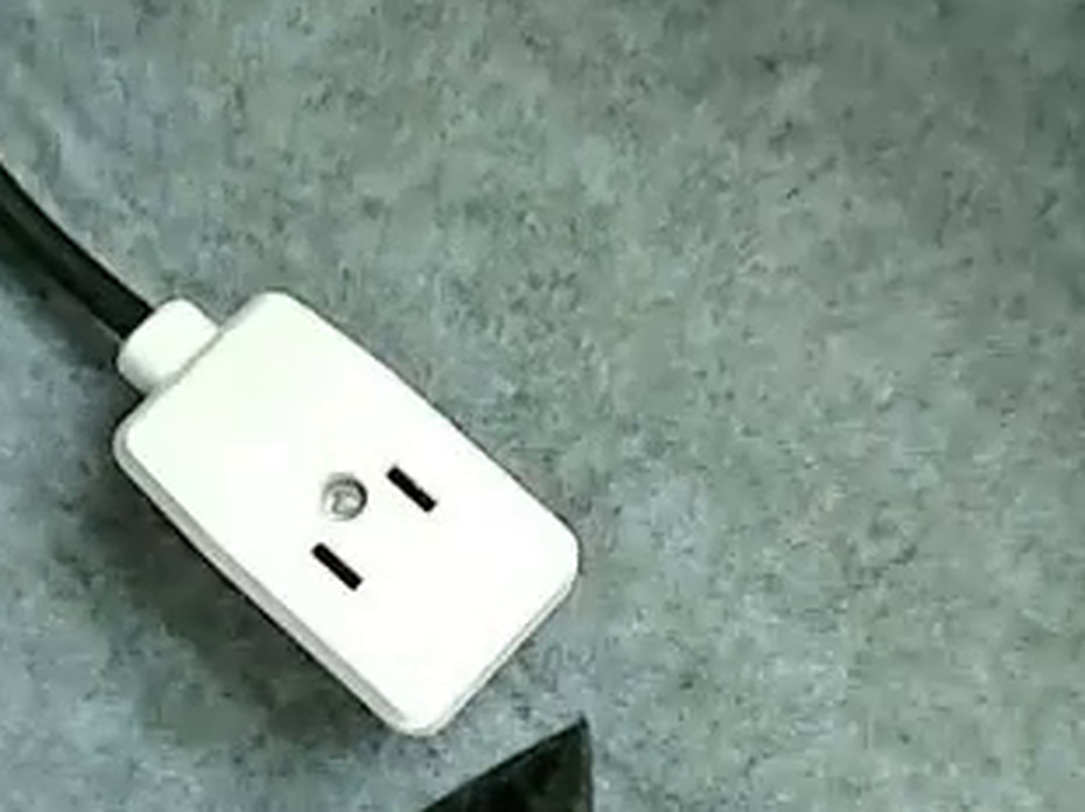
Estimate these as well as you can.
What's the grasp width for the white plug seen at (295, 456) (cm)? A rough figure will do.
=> 3
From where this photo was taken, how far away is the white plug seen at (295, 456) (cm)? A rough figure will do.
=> 18
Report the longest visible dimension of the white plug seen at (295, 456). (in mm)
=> 58
